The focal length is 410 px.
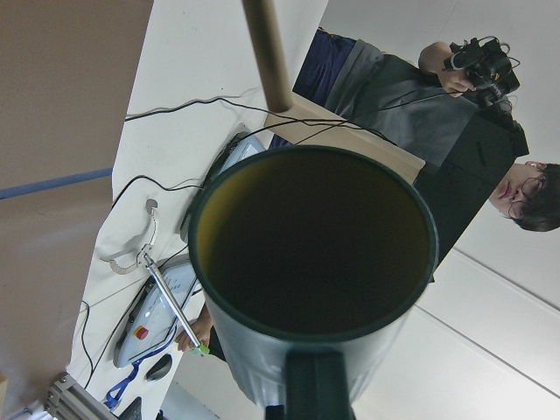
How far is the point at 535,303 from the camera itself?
2.07m

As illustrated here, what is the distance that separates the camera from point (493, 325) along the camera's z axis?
2.18 m

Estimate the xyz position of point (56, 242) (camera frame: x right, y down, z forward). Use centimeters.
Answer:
(-25.6, 3.5, 46.5)

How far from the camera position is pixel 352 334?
10.3 centimetres

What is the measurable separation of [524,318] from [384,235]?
7.780 feet

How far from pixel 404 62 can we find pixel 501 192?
20.33 inches

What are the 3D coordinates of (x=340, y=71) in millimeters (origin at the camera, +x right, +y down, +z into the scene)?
(188, -440, 1269)

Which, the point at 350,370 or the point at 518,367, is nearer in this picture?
the point at 350,370

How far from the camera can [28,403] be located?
598 millimetres

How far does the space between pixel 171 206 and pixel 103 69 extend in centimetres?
49.2

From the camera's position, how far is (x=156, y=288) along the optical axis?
0.96 meters

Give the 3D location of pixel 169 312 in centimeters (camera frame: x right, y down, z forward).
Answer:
(-30.0, 27.1, 109.8)

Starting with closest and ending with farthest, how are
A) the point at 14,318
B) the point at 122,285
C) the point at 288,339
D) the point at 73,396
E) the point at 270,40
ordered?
the point at 288,339, the point at 270,40, the point at 14,318, the point at 73,396, the point at 122,285

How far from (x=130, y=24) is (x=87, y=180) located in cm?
17.3

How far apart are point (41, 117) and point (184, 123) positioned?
389 millimetres

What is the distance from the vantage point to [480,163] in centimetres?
85.5

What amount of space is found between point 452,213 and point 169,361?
3.354ft

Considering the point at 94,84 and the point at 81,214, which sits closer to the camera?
the point at 94,84

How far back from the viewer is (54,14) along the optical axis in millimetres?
322

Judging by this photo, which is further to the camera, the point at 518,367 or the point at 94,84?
the point at 518,367

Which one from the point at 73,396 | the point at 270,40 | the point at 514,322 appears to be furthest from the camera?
the point at 514,322

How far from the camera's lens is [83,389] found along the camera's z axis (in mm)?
635

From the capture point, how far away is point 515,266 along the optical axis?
2.06 m
